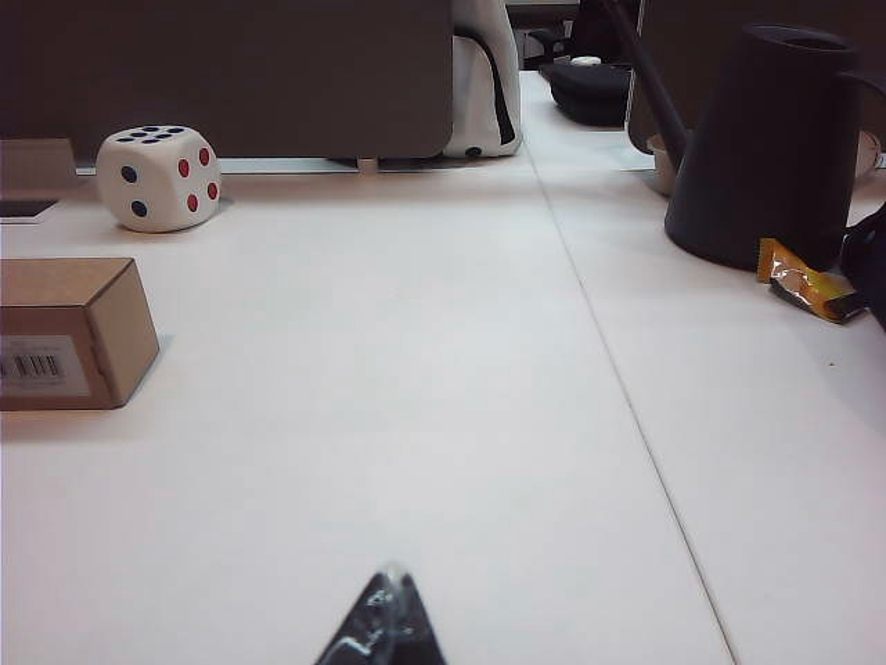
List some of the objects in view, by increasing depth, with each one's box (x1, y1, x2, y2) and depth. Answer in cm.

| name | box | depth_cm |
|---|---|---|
| brown cardboard box | [0, 258, 158, 410] | 33.8 |
| orange candy wrapper | [757, 238, 864, 323] | 45.2 |
| black watering can | [602, 0, 886, 270] | 47.5 |
| white dice | [96, 125, 222, 233] | 56.1 |
| dark gray divider panel | [0, 0, 451, 165] | 68.6 |
| white bag | [443, 0, 522, 158] | 74.9 |
| black bag | [540, 62, 631, 126] | 92.0 |

